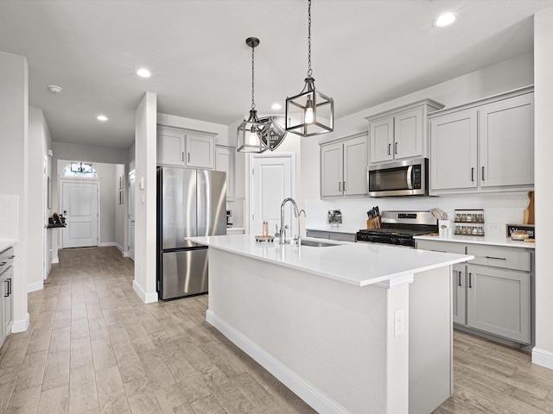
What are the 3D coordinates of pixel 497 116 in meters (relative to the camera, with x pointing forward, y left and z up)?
(2.94, -2.08, 0.85)

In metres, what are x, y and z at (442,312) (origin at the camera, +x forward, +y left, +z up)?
(1.90, -1.01, -0.64)

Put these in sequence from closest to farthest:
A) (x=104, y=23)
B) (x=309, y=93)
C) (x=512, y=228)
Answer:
(x=309, y=93)
(x=104, y=23)
(x=512, y=228)

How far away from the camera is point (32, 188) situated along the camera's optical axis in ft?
15.7

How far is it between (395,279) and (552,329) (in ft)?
6.05

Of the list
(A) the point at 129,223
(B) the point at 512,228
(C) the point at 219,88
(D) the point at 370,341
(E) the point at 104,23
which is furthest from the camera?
(A) the point at 129,223

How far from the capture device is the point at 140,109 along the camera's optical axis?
14.4ft

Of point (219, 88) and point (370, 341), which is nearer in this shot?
point (370, 341)

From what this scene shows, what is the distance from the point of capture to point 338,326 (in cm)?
175

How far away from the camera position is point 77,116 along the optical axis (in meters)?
5.16

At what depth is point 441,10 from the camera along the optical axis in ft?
7.74

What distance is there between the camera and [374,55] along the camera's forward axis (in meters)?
3.05

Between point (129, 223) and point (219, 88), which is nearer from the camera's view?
point (219, 88)

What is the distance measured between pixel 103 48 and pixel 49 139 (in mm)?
4351

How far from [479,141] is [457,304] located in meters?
1.61

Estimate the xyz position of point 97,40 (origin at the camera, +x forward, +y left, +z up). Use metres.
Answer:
(2.76, 1.59, 1.48)

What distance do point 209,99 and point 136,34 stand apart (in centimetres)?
167

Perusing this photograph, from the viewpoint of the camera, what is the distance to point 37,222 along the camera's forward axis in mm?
4801

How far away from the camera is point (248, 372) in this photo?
230cm

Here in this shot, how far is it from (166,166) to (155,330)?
2353 millimetres

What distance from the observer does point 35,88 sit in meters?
3.91

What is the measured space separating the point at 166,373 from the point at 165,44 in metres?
2.77

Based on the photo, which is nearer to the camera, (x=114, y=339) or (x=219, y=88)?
(x=114, y=339)
